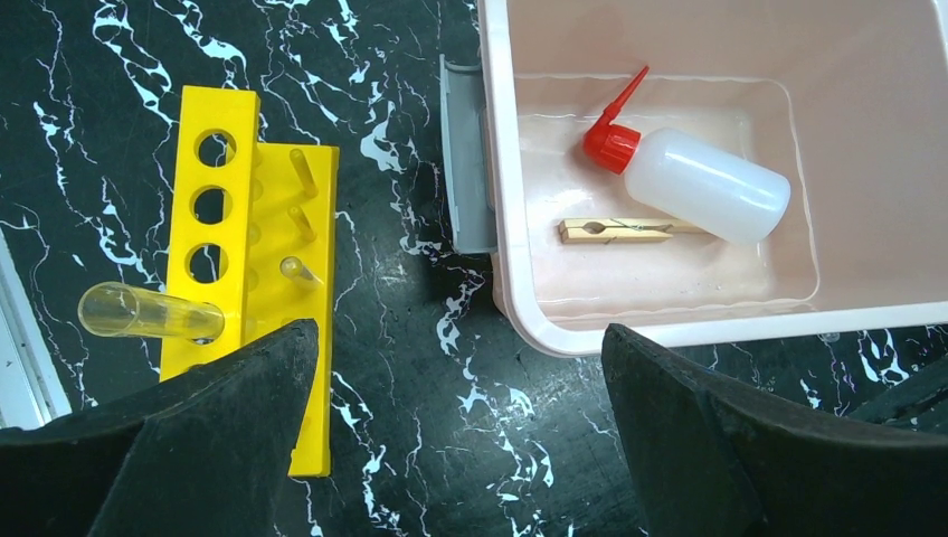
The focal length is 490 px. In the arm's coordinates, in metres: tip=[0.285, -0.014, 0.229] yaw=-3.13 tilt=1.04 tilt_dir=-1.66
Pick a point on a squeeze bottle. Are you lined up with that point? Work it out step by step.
Squeeze bottle: pixel (695, 181)
Going straight down, the gripper lands at: (409, 341)
Gap right in the image: about 0.199 m
Gap up in the image: about 0.114 m
Image right, in the arm's axes = (cos(yaw), sin(yaw)) = (cos(-3.13), sin(-3.13)) = (-1.000, -0.012)
Image up, in the arm's axes = (-sin(yaw), cos(yaw)) = (0.012, -1.000)
Move = gap right * image right + gap up * image up = 0.199 * (-1.000, -0.012) + 0.114 * (0.012, -1.000) = (-0.198, -0.116) m
Goal = tip + move = (0.285, -0.014) + (-0.198, -0.116) = (0.087, -0.130) m
Distance to move = sqrt((-0.198)^2 + (-0.116)^2) = 0.229 m
Lined up (within 0.02 m)? 0.229 >= 0.02, so no
